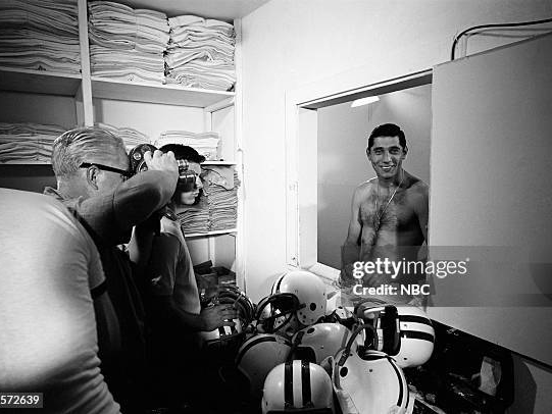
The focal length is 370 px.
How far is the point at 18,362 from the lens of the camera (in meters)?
0.60

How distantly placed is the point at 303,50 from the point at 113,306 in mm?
1455

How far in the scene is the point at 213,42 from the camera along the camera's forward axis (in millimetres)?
2287

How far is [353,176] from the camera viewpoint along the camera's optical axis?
2.91m

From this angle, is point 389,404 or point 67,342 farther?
point 389,404

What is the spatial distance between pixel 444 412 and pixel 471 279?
427 mm

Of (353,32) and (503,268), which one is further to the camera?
(353,32)

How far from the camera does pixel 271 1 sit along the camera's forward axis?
2.05m

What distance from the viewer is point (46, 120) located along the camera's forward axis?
6.92 feet

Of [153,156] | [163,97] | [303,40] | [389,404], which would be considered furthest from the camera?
[163,97]

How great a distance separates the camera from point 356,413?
43.6 inches

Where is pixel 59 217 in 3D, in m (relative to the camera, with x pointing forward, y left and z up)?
(0.65, 0.38, -0.02)

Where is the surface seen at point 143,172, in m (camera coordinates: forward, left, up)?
(1.11, 0.40, 0.10)

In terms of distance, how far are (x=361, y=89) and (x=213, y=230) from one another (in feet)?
4.36

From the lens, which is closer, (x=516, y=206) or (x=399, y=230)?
(x=516, y=206)

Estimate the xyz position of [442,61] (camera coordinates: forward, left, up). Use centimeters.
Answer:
(117, -54, 47)

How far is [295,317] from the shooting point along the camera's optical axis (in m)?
1.58

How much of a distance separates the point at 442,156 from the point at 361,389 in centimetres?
74

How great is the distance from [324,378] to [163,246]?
2.48ft

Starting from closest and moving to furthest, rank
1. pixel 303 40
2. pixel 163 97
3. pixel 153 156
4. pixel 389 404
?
1. pixel 389 404
2. pixel 153 156
3. pixel 303 40
4. pixel 163 97

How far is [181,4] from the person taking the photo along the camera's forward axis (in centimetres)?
213

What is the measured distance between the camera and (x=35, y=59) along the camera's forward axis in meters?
1.78

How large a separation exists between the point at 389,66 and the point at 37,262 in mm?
1272
